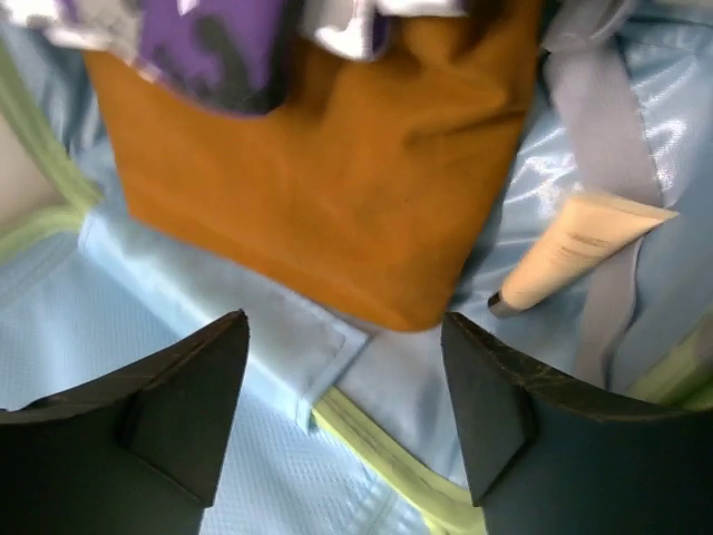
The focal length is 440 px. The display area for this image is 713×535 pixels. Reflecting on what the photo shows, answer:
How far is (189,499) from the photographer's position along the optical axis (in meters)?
0.101

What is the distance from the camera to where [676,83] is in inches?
5.27

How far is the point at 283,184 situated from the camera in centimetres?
22.7

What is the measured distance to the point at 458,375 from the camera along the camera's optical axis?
128 millimetres

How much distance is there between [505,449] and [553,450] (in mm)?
24

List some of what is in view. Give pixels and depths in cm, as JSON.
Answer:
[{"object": "cream tube", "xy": [579, 245], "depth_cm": 15.0}, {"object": "orange-brown cloth", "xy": [334, 167], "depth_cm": 19.6}]

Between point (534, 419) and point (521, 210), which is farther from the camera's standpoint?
point (521, 210)

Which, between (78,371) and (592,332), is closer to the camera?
(592,332)

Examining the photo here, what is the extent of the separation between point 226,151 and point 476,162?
0.141 m

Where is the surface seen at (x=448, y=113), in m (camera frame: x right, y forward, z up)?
(0.030, 0.146, 0.054)

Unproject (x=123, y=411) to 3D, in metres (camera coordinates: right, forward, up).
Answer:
(-0.040, 0.074, -0.024)

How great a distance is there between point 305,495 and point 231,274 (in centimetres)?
14.7

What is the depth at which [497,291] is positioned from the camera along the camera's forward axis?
23.2cm

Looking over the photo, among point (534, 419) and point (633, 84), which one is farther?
point (633, 84)

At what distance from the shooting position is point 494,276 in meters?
0.232

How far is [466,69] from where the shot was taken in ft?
0.443

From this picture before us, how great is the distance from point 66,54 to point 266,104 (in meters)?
0.238

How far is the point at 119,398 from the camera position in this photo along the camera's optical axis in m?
0.077
